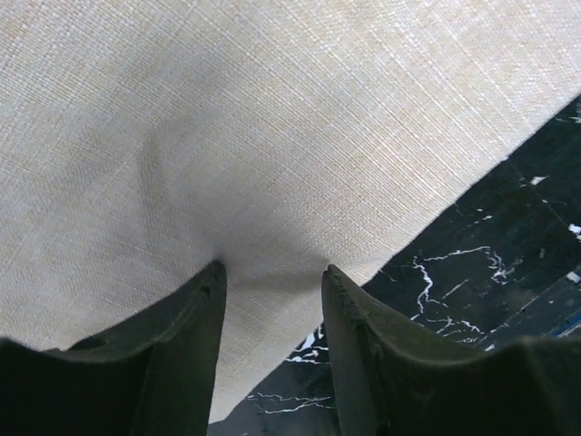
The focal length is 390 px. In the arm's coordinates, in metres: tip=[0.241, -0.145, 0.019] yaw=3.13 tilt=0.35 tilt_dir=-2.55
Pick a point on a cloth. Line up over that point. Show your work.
Cloth: pixel (142, 138)
Where the gripper would land: (271, 268)
Gap right in the image: about -0.037 m
Gap up in the image: about 0.058 m
Image right, in the arm's axes = (cos(yaw), sin(yaw)) = (cos(3.13), sin(3.13)) = (-1.000, 0.012)
Image up, in the arm's axes = (-sin(yaw), cos(yaw)) = (-0.012, -1.000)
Move = gap right * image right + gap up * image up = -0.037 * (-1.000, 0.012) + 0.058 * (-0.012, -1.000) = (0.036, -0.058) m
New position = tip + move = (0.241, -0.145) + (0.036, -0.058) = (0.277, -0.203) m
Length of the move = sqrt(0.036^2 + (-0.058)^2) = 0.068 m
Lined up before moving (within 0.02 m)? 0.068 >= 0.02, so no
